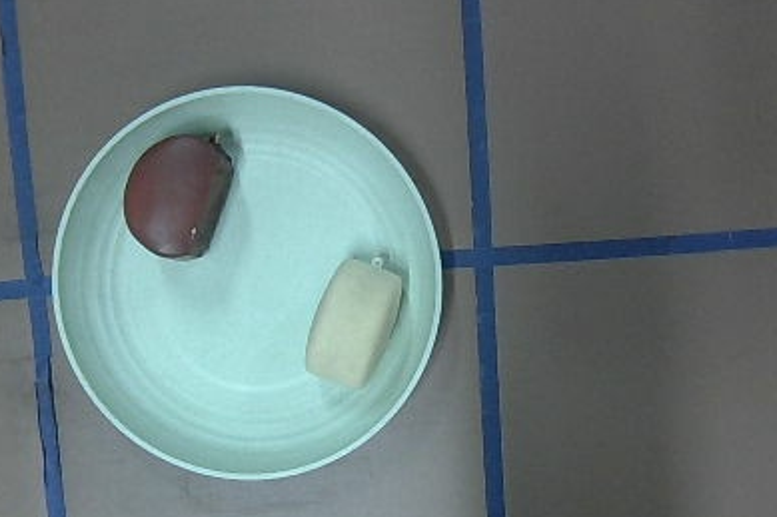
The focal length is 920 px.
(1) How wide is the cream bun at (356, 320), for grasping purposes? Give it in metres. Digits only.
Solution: 0.040
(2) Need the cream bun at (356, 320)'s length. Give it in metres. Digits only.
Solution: 0.072
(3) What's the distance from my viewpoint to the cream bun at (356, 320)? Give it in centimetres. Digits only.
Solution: 45.6
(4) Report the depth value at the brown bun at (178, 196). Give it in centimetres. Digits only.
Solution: 45.3
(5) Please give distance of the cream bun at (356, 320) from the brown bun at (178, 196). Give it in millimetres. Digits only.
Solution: 106
